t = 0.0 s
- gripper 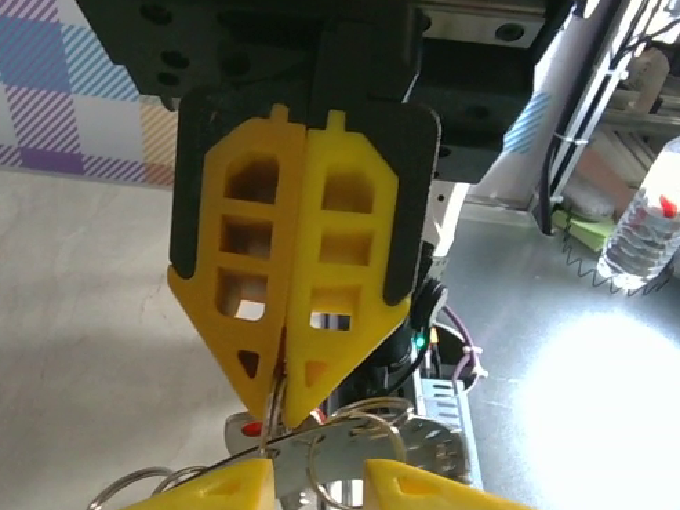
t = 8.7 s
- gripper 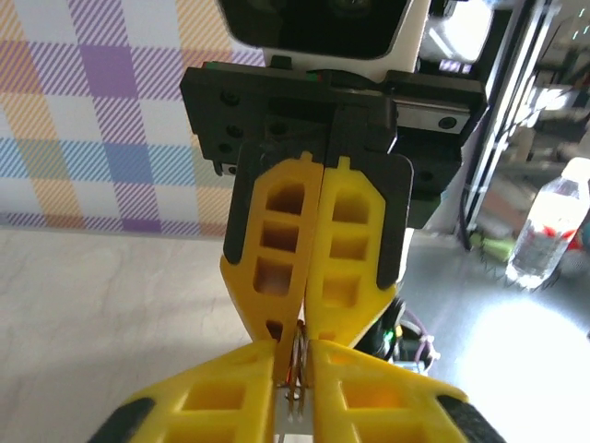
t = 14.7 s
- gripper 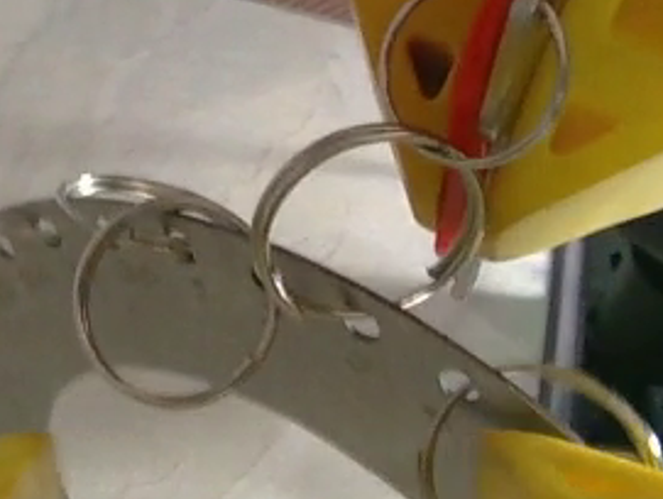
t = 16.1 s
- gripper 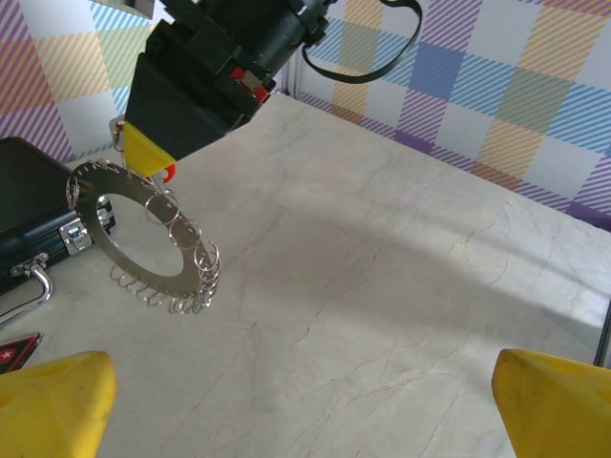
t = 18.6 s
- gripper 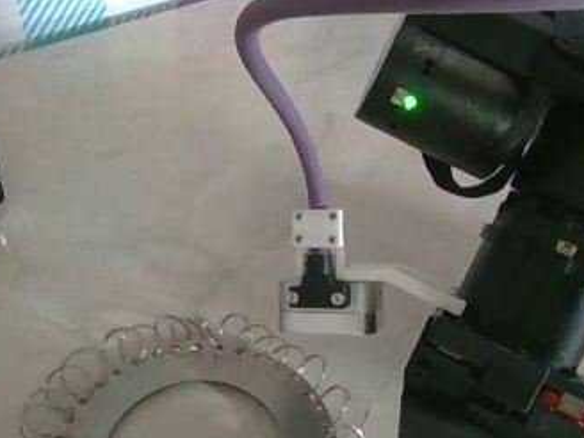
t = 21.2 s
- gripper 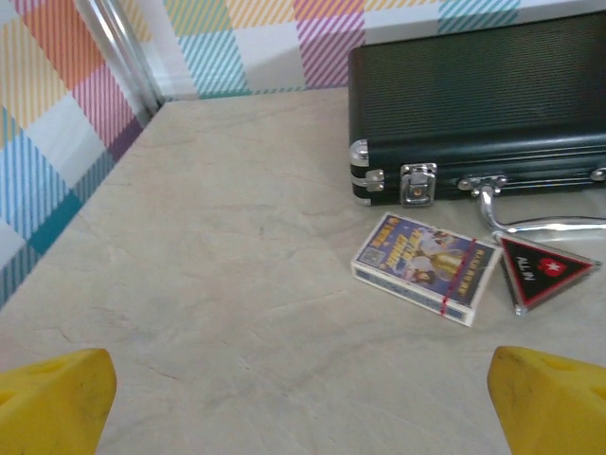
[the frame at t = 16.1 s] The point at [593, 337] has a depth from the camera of 404 mm.
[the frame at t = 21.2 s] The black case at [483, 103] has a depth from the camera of 299 mm.
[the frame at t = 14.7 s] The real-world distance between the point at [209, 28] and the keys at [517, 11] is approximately 605 mm.
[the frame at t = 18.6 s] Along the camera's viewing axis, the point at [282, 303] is 287 mm out.
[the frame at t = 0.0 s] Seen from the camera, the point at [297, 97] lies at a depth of 111 mm.
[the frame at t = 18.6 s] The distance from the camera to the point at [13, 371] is 376 mm.
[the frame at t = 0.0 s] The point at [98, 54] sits 671 mm from the camera.
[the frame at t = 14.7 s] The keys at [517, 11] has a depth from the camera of 87 mm.
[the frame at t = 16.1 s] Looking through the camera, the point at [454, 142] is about 735 mm away.
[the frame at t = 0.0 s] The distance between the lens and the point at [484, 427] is 494 mm.
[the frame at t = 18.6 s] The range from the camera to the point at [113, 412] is 360 mm.
